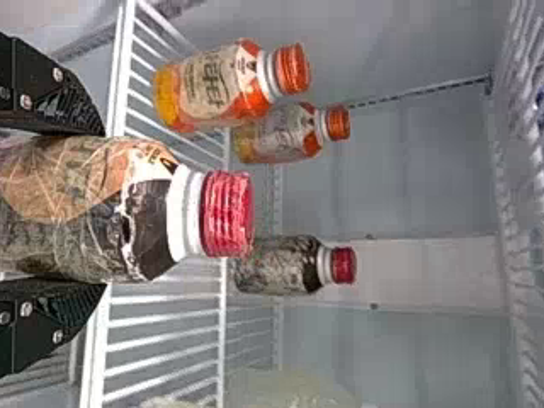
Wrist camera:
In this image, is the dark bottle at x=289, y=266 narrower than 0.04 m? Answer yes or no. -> No
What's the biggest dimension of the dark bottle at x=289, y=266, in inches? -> Roughly 5 in at its longest.
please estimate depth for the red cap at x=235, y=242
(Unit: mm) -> It's 130 mm away.
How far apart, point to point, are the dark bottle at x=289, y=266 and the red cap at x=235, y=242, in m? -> They're about 0.25 m apart.
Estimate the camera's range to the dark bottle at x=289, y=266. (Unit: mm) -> 372 mm or so.
